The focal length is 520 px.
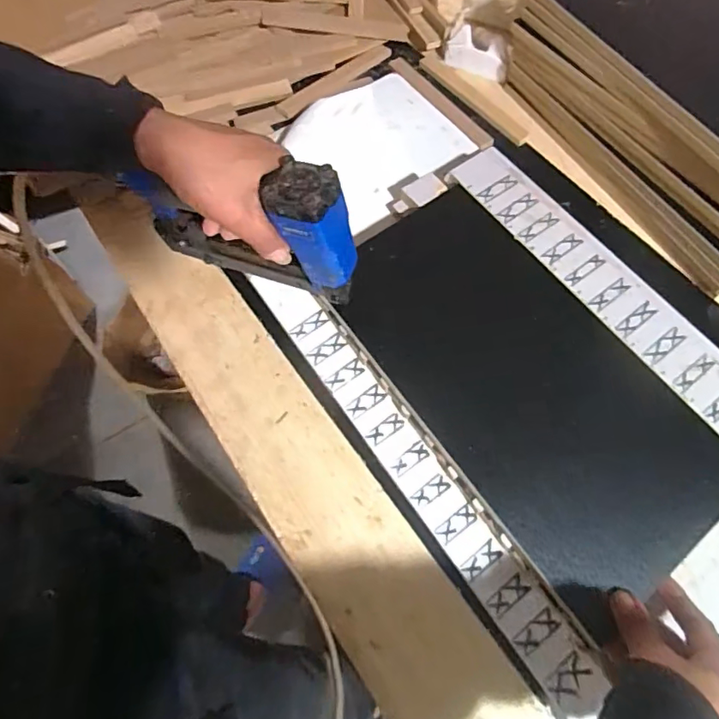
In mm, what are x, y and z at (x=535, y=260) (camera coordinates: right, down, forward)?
(167, -95, 464)

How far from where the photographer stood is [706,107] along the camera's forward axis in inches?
19.79

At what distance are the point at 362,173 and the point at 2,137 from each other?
1282 millimetres

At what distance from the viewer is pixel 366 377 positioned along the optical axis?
47.6cm

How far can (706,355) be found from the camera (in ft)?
1.38

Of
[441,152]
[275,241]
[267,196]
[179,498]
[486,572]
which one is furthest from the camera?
[179,498]

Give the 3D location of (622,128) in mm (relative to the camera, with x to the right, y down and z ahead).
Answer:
(277, -243, 494)

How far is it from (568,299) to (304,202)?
0.858 ft

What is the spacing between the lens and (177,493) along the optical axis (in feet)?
4.04

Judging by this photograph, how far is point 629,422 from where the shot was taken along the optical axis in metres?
0.41

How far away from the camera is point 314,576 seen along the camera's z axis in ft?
1.47

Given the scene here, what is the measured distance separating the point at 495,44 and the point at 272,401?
0.51 metres

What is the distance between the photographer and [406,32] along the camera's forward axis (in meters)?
0.64

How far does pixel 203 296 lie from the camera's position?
54.1cm

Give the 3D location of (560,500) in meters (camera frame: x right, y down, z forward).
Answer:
(0.157, 0.107, 0.401)

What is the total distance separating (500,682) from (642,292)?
0.34m

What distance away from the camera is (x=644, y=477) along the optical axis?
393 mm

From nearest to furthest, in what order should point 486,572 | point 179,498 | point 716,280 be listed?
point 486,572 → point 716,280 → point 179,498

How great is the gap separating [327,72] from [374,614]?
0.59m

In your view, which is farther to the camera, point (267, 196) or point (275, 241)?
point (275, 241)

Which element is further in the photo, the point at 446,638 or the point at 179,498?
the point at 179,498

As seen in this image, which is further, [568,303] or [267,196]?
[568,303]

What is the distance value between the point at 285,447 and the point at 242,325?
0.13 metres
